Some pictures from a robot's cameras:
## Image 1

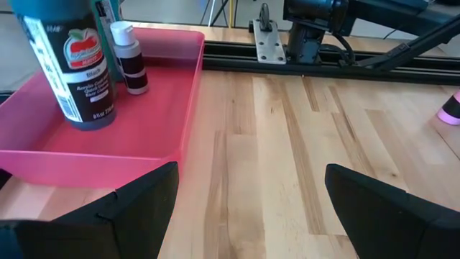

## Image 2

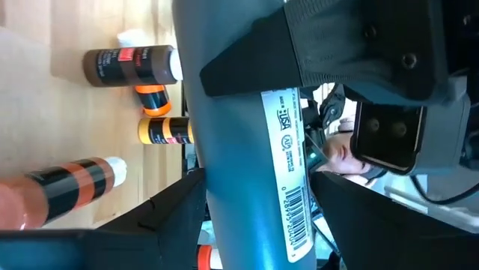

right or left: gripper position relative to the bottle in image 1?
right
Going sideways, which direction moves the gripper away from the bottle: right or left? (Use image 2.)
right
